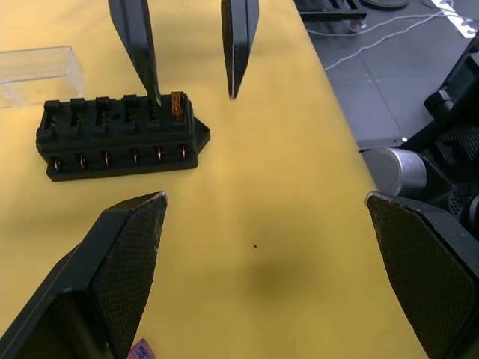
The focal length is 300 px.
Tell me the actual length of the black fuse box near [103, 136].

Around 0.098 metres

Give your best guess for how wide the black fuse box near [103, 136] is.

Around 0.046 metres

